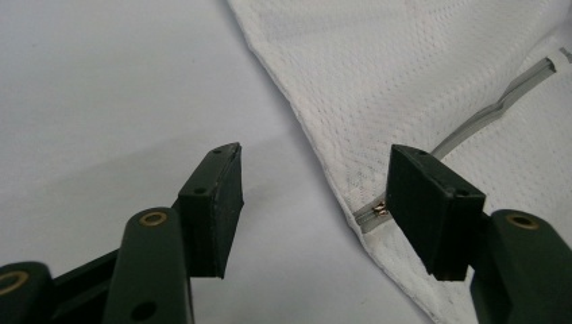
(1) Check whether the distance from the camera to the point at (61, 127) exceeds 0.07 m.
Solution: Yes
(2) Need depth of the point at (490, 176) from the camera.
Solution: 0.190 m
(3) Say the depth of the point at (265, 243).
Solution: 0.134 m
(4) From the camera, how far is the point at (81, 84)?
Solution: 0.133 m
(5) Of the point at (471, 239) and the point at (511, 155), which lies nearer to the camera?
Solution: The point at (471, 239)
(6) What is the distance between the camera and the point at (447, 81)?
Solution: 0.195 m
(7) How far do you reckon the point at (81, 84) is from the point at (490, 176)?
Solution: 0.239 m
